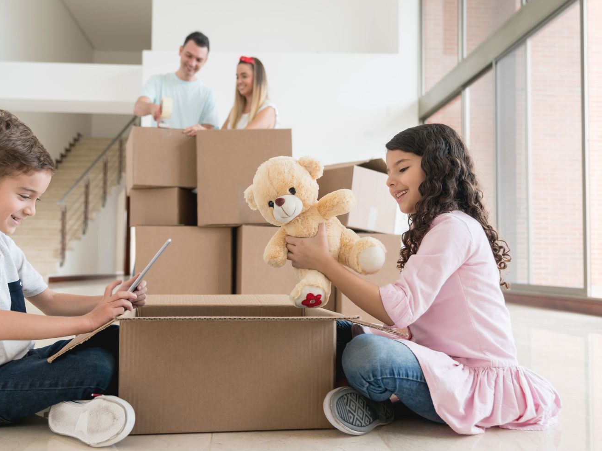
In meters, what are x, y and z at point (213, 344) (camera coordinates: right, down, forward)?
(-0.17, 0.23, 1.08)

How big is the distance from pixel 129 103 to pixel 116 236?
331 centimetres

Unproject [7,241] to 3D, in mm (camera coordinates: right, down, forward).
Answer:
(-643, 35, 1215)

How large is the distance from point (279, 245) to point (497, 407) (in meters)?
0.52

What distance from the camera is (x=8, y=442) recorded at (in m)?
0.97

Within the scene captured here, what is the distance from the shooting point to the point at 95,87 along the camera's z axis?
21.6 feet

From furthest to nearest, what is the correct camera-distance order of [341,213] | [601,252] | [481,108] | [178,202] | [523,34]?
[481,108]
[523,34]
[601,252]
[178,202]
[341,213]

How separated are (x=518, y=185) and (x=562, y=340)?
2313mm

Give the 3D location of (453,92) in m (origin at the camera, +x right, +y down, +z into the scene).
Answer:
(1.48, -1.30, 5.79)

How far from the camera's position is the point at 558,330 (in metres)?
2.84

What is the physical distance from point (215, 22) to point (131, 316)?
626 centimetres

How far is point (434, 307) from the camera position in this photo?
118cm

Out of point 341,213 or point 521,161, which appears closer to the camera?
point 341,213

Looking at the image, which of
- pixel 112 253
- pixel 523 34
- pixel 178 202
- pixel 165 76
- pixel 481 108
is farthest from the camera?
pixel 112 253

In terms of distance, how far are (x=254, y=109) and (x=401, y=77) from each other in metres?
4.47

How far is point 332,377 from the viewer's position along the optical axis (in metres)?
1.13

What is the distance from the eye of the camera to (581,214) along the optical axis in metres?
3.85

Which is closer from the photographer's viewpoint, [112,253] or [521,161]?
[521,161]

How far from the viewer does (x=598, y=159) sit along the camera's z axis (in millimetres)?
3749

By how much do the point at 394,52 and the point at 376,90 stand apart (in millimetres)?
581

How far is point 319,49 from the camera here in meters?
6.97

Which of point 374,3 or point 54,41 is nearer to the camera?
point 374,3

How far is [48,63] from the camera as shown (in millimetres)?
6492
